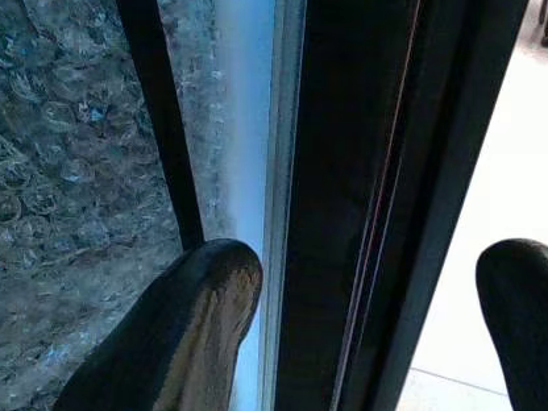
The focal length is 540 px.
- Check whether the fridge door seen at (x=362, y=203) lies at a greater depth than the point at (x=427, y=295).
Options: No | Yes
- No
